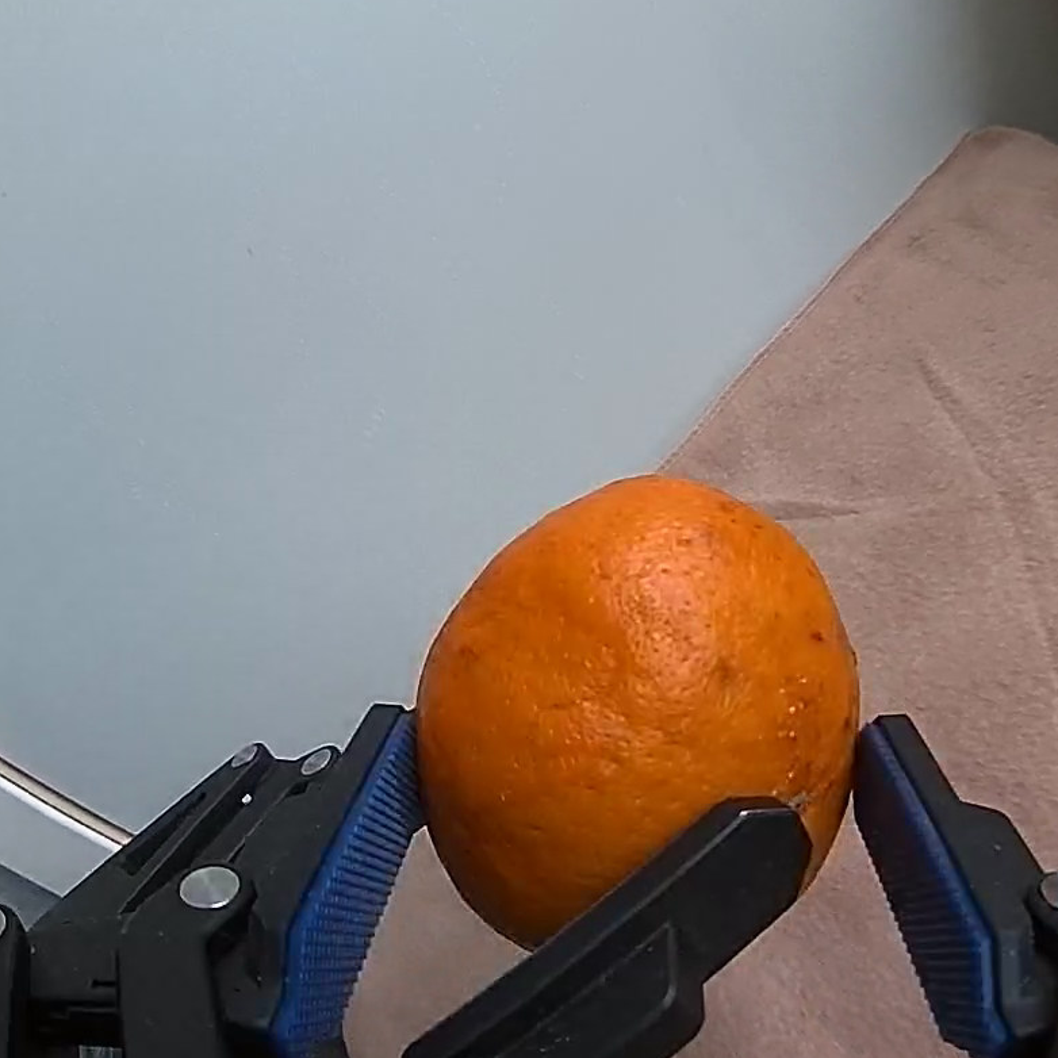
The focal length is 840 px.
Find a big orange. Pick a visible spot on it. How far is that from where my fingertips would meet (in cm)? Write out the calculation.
Where the fingertips would meet: pixel (637, 742), depth ≈ 12.9 cm
Big orange: pixel (650, 660), depth ≈ 9.9 cm
Ahead = object depth - fingertip depth = 9.9 - 12.9 = -3.0 cm
Right of the fingertips ≈ 0.1 cm
Down from the fingertips ≈ -1.9 cm
Straight-line distance = √(ahead² + right² + down²) = √((-3.0)² + 0.1² + (-1.9)²) = 3.6 cm
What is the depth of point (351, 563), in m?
0.287
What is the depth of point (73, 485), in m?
0.230
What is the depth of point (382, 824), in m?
0.100
